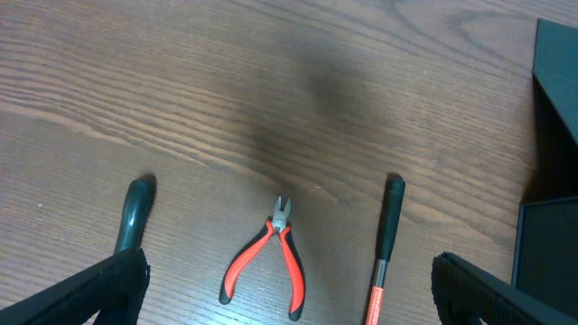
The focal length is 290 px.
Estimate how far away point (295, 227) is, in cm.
28.5
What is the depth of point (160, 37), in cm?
32.9
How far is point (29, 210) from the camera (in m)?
0.28
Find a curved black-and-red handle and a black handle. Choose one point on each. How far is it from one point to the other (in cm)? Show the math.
Curved black-and-red handle: pixel (249, 251), depth ≈ 26.9 cm
Black handle: pixel (396, 184), depth ≈ 29.4 cm
Offset in the image plane ≈ 15.5 cm
Depth offset = 29.4 − 26.9 = 2.5 cm
Distance = √(offset in the image plane² + depth offset²) = √(15.5² + 2.5²) = 15.7 cm
